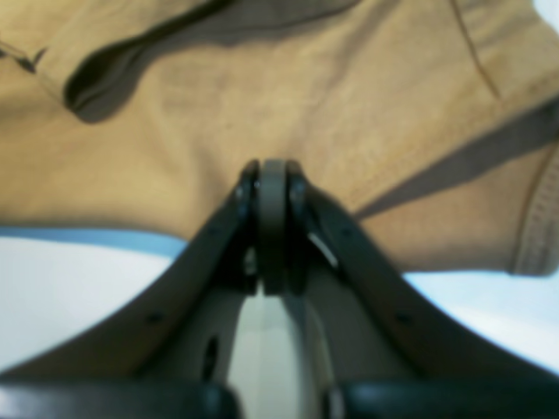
<question>What depth would a depth sensor at the camera report for point (335, 213)?
[A] 5 inches
[B] 8 inches
[C] 13 inches
[D] 3 inches</question>
<answer>D</answer>
<question>Report the depth value at point (81, 274).
[A] 6 inches
[B] 3 inches</question>
<answer>A</answer>
<question>Between point (254, 333) and point (384, 307), what's the distance?
[A] 3 inches
[B] 5 inches</question>
<answer>A</answer>
<question>Going by depth from the camera, is point (7, 271) the nearer one relative to point (88, 388)?
[A] Yes
[B] No</question>
<answer>B</answer>
<question>What distance separates point (335, 213) from point (7, 271)?
[A] 12 inches
[B] 6 inches</question>
<answer>B</answer>
